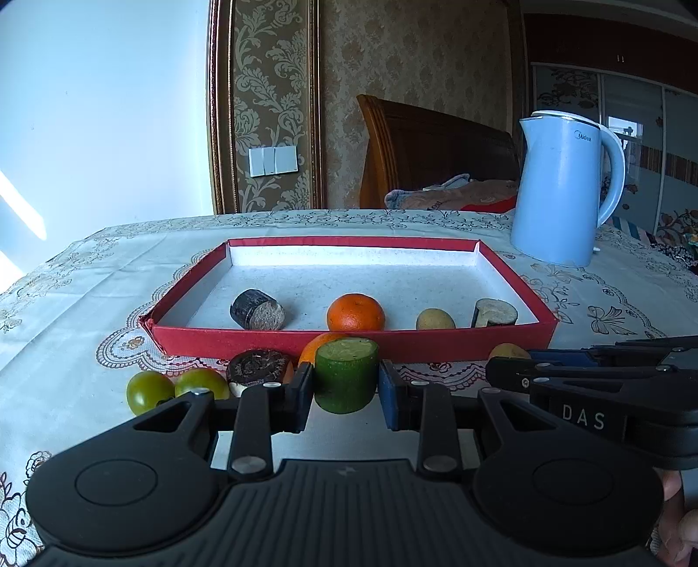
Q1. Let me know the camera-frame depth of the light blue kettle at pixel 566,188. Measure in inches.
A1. roughly 14.9 inches

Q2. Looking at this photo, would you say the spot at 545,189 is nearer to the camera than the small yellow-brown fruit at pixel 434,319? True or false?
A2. false

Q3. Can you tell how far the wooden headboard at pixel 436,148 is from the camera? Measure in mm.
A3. roughly 1448 millimetres

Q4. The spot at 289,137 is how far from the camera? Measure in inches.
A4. roughly 38.6 inches

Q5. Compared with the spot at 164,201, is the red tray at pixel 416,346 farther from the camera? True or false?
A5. false

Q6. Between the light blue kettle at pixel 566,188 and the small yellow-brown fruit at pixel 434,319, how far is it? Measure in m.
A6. roughly 0.340 metres

